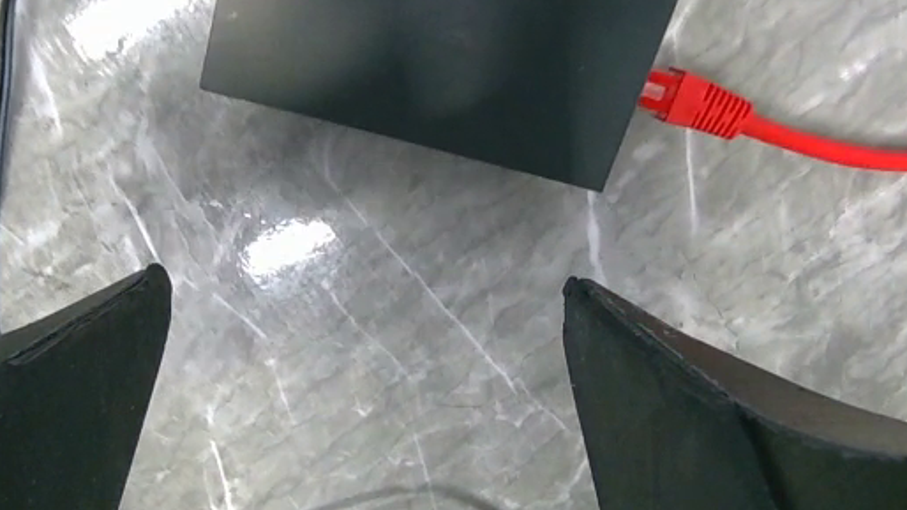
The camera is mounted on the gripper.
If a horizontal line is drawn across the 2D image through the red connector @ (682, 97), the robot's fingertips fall below it.
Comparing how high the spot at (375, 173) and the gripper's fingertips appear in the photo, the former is higher.
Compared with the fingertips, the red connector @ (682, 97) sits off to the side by 7.8 cm to the right.
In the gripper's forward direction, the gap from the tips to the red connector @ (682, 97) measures 5.0 cm.
